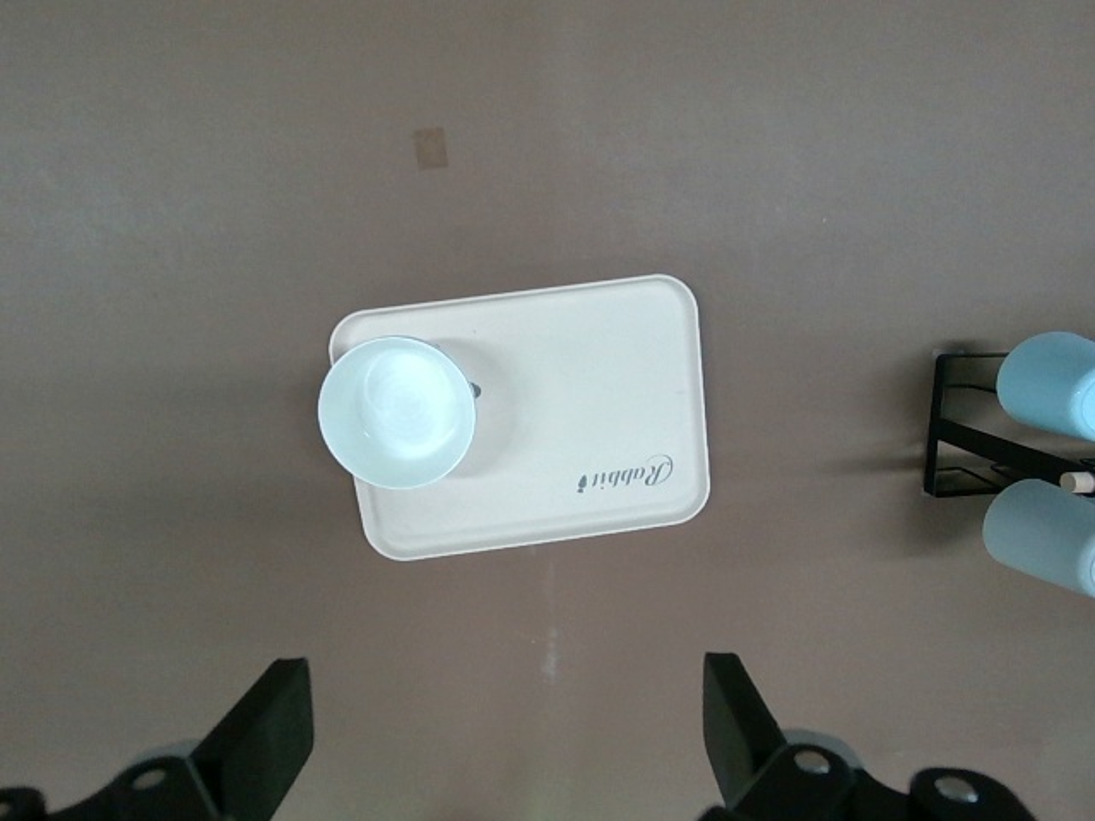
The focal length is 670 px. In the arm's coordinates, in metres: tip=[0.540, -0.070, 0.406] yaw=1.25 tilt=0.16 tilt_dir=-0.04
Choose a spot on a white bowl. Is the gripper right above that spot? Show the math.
White bowl: pixel (397, 401)
Spot straight below the gripper: (518, 376)
Error right in the image ≈ -0.101 m
Error up in the image ≈ -0.014 m
Image right, in the arm's axes = (cos(yaw), sin(yaw)) = (cos(1.25), sin(1.25)) = (0.315, 0.949)
Image up, in the arm's axes = (-sin(yaw), cos(yaw)) = (-0.949, 0.315)
Move = error right × image right + error up × image up = -0.101 × (0.315, 0.949) + (-0.014) × (-0.949, 0.315) = (-0.019, -0.100) m
Goal = tip + move = (0.540, -0.070) + (-0.019, -0.100) = (0.521, -0.170) m
Distance to move = √((-0.019)² + (-0.100)²) = 0.102 m
Lined up (within 0.02 m)? 0.102 ≥ 0.02, so no
